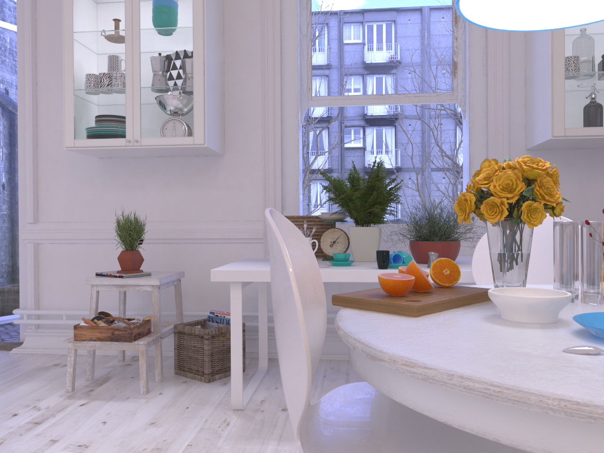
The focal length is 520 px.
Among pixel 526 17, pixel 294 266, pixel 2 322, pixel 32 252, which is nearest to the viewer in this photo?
pixel 294 266

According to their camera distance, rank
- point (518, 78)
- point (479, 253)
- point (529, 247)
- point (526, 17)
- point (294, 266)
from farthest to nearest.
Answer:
point (518, 78) → point (479, 253) → point (526, 17) → point (529, 247) → point (294, 266)

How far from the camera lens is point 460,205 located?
1.24m

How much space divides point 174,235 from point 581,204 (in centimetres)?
243

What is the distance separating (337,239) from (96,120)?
4.90 feet

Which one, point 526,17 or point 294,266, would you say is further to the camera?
point 526,17

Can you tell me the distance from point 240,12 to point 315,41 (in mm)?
499

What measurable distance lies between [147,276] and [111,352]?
2.64 ft

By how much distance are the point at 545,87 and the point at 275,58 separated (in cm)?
154

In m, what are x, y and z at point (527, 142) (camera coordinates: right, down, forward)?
(1.30, -0.49, 3.02)

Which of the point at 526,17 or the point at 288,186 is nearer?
the point at 526,17

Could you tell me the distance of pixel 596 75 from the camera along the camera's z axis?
8.66ft

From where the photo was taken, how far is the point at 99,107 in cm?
290

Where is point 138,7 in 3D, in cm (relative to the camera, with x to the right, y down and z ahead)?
(-90, -121, 288)

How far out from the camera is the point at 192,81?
2849 millimetres

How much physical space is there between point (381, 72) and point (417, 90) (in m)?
0.25

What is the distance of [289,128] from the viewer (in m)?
3.23

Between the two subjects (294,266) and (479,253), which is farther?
(479,253)

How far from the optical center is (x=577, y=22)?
1590mm

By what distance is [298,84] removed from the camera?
10.6ft

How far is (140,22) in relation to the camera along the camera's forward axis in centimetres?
288

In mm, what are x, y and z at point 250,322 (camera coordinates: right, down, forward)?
(-315, 592, 3230)

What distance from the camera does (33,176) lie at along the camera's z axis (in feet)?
10.9
